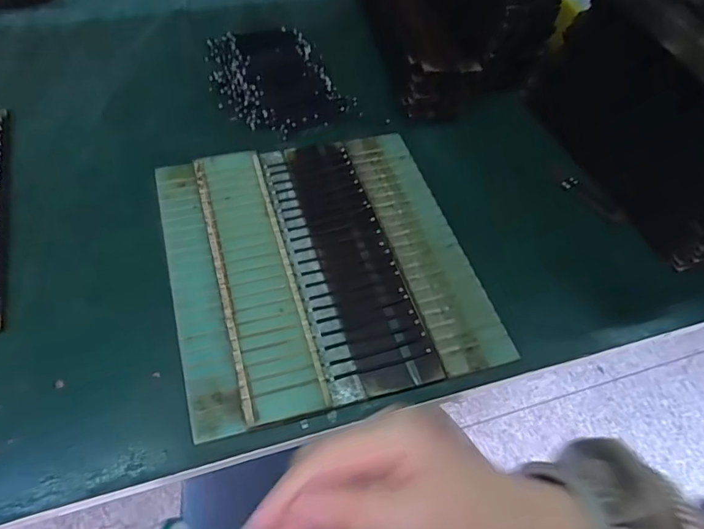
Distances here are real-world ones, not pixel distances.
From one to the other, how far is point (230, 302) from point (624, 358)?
1.233m

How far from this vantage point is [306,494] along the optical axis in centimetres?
21.3

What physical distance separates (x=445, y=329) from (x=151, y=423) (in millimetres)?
240

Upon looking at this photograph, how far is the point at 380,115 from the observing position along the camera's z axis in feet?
1.766

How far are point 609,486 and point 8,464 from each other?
0.369 m

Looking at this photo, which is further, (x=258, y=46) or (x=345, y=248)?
(x=258, y=46)

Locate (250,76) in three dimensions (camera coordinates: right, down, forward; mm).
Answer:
(-111, -204, 508)

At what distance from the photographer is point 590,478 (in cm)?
27.1

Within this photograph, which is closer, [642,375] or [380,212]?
[380,212]

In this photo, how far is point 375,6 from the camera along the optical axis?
23.26 inches

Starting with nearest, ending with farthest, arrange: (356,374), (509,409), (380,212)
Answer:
(356,374)
(380,212)
(509,409)

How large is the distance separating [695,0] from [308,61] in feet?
1.289

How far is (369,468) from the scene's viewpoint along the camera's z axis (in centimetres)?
21.4

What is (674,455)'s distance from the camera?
3.908 ft

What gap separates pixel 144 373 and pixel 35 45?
44.2cm

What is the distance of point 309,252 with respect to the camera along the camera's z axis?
0.424 meters

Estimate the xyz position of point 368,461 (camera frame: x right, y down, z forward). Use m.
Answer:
(0.007, 0.088, 0.215)

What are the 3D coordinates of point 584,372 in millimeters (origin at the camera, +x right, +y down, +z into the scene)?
(585, 274, 1265)

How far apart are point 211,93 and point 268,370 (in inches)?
13.00

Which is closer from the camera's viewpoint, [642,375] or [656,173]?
[656,173]

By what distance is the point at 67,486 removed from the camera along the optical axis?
0.301m

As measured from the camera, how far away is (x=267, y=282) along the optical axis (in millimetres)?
395

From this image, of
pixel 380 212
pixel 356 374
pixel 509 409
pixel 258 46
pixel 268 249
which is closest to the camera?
pixel 356 374
